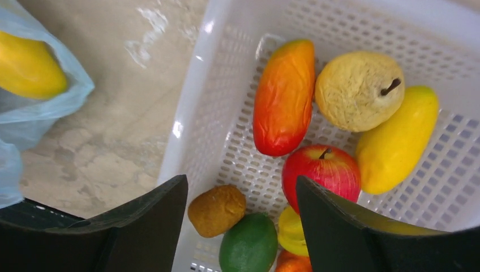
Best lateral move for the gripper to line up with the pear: right.
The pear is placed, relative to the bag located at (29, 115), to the right in this shot.
